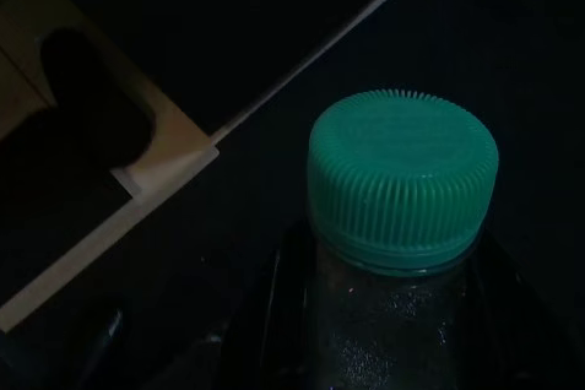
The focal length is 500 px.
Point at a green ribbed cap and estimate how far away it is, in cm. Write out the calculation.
Location: (402, 162)
Edge pixels: (308, 182), (493, 182)
Span in pixels = 493 - 308 = 185 px
Actual span ~ 2.7 cm
Distance = focal length * actual span / span in pixels = 500 * 2.7 / 185 = 7.3 cm
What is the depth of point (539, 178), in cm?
68.9
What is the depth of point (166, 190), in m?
0.67
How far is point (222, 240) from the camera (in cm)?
65.4
